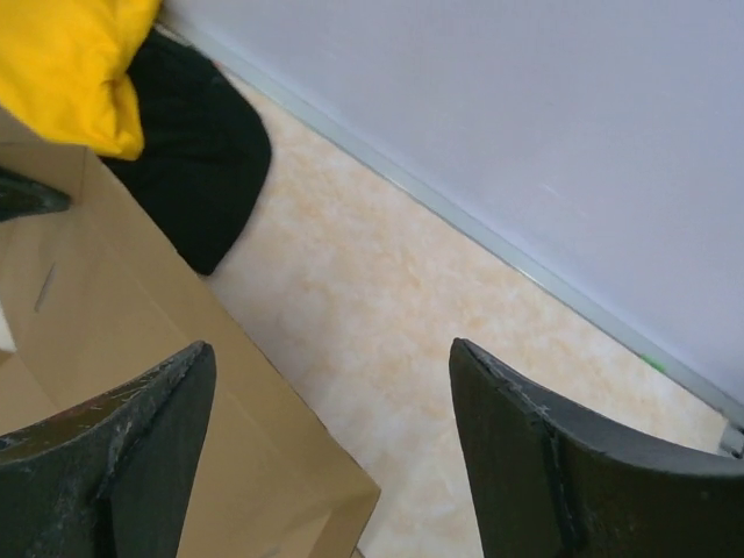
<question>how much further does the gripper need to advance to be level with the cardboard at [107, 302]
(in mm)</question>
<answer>About 131 mm.</answer>
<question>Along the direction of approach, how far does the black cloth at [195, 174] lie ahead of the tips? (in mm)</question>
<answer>About 342 mm.</answer>
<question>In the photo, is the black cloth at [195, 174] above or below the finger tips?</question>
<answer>Above.</answer>
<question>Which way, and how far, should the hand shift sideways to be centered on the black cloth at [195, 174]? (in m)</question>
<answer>0.151 m to the left.</answer>
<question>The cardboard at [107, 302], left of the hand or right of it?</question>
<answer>Left.</answer>
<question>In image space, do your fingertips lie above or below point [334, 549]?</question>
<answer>Above.</answer>
